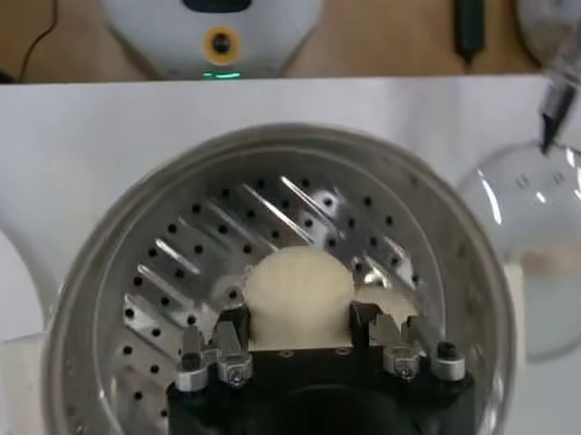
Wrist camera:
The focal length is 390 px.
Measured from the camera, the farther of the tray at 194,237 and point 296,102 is point 296,102.
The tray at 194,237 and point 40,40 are 111.0 cm apart.
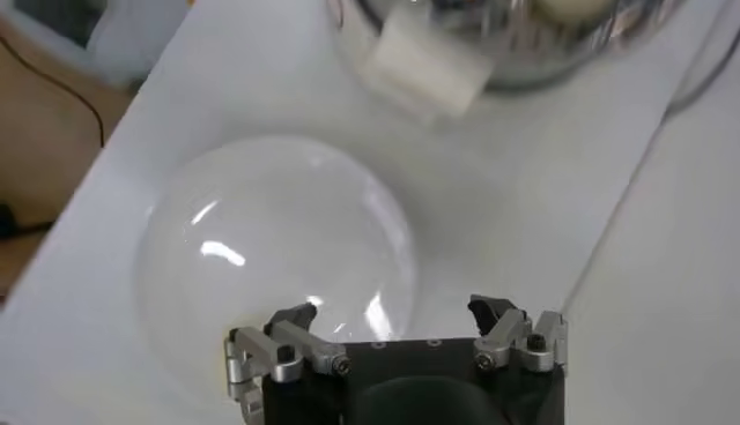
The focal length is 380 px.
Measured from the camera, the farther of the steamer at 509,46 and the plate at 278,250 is the plate.
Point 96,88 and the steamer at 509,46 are 107.2 cm apart.
